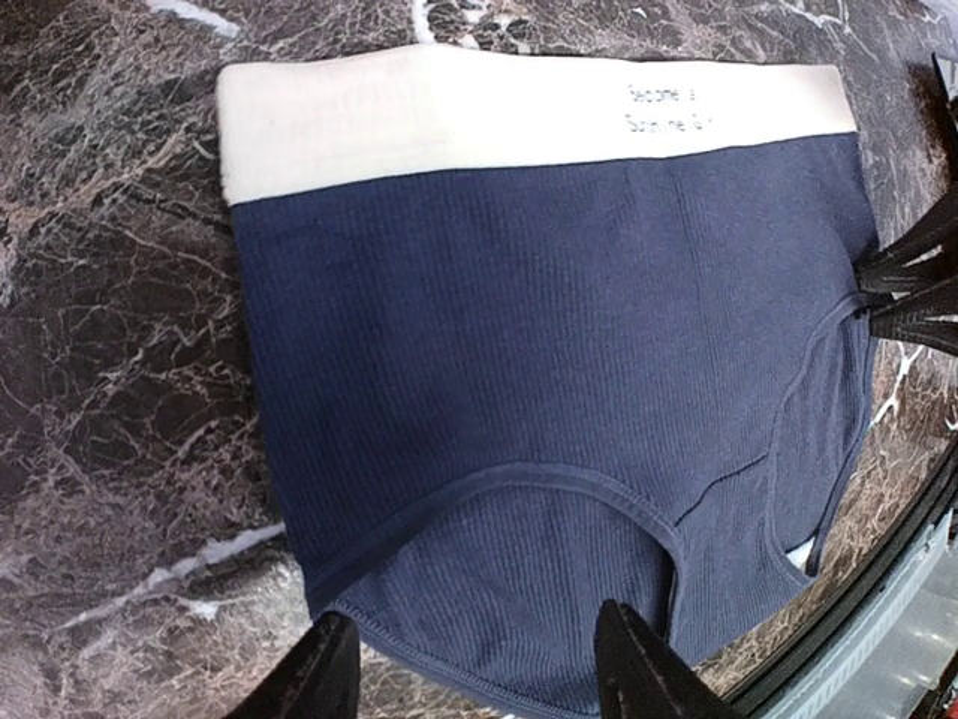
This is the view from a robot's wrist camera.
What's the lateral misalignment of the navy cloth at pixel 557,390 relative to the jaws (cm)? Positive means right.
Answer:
2.3
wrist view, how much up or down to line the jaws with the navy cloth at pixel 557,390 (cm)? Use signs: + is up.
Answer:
2.0
